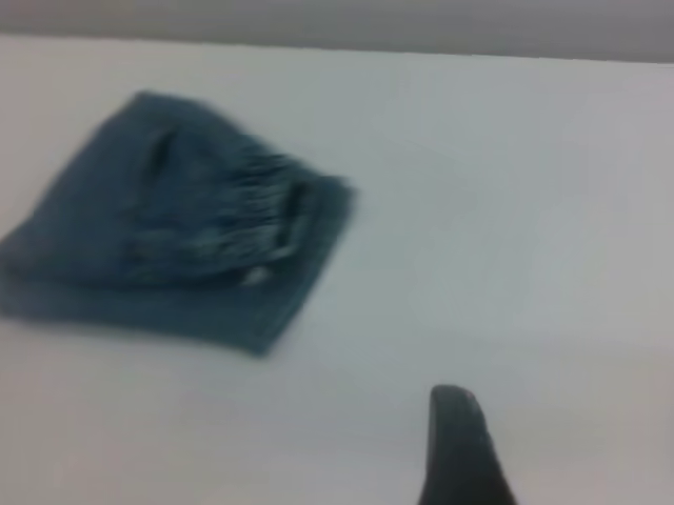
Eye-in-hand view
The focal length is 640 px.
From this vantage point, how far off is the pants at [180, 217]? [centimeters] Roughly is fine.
58
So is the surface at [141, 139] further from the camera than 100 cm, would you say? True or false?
False.
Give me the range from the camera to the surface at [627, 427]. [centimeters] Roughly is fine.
46
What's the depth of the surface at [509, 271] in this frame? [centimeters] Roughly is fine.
55
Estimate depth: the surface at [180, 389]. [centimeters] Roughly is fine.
49
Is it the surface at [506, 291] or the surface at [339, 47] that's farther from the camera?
surface at [339, 47]
